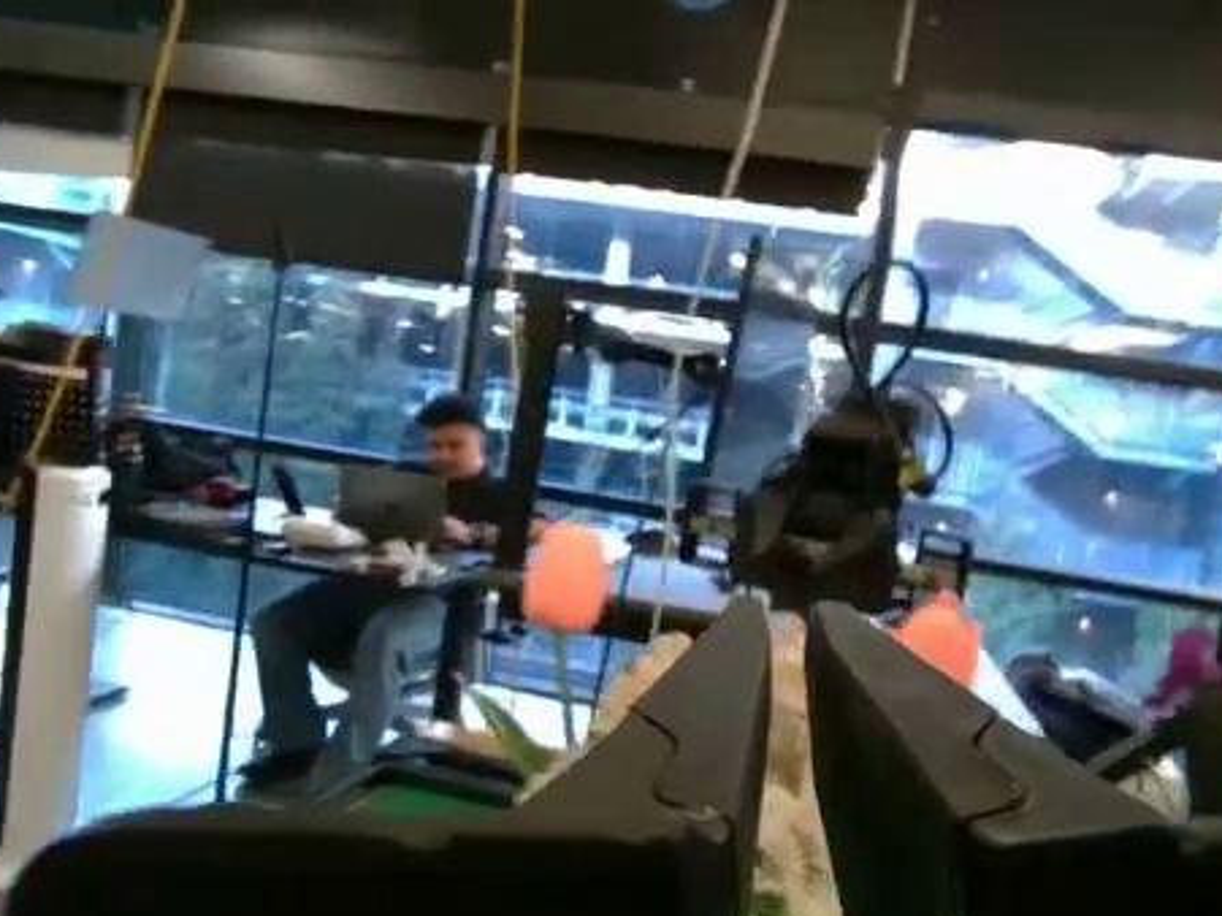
Prompt: Suppose someone stood far beyond both objects, looking straight back toward the camera. Which would be nearer to them, the pink flower at column 567, row 584 or the laptop at column 391, row 505?
Response: the laptop

Prompt: For which would a laser rangefinder at the camera measure a longer light flight time: the pink flower at column 567, row 584 or the laptop at column 391, row 505?
Response: the laptop

